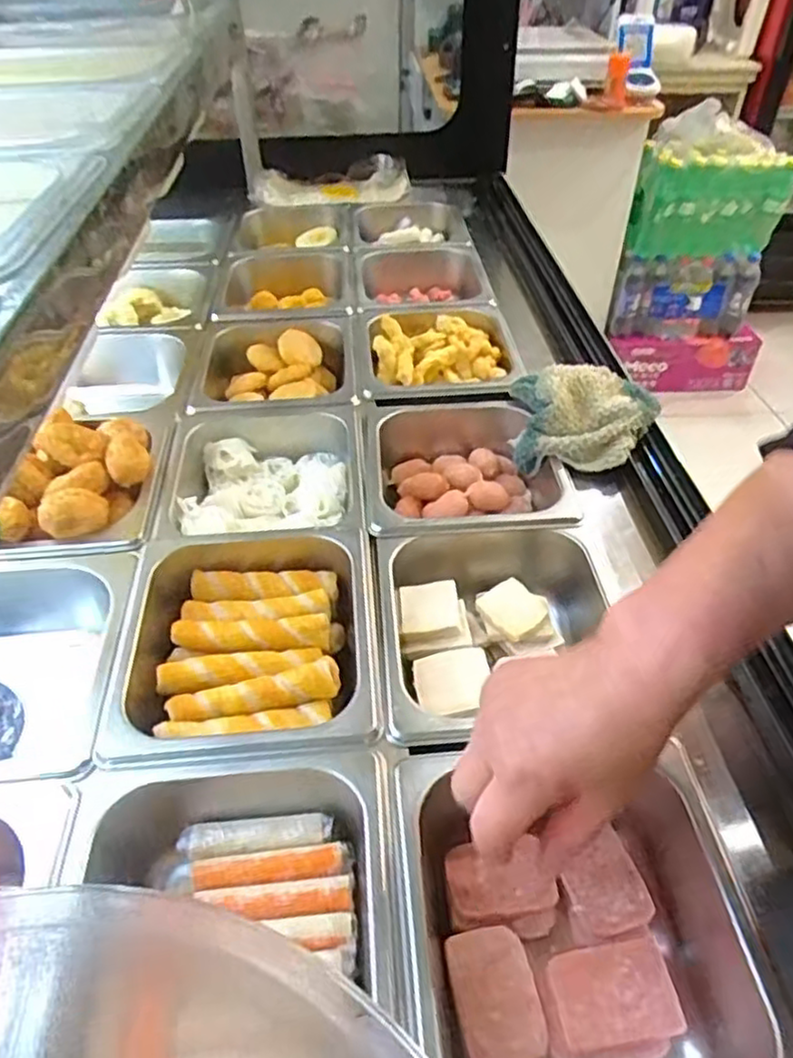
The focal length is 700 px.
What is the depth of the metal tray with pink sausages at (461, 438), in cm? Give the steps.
Edge pixels: (366, 504), (576, 490)
Actual span: about 17.7 cm
Span in pixels = sqrt((576 - 366)^2 + (504 - 490)^2) = 210 px
Distance = focal length * actual span / span in pixels = 700 * 17.7 / 210 = 59.0 cm
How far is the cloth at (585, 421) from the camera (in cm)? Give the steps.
Edge pixels: (511, 397), (655, 397)
Actual span: about 11.9 cm
Span in pixels = 655 - 511 = 144 px
Distance = focal length * actual span / span in pixels = 700 * 11.9 / 144 = 57.8 cm
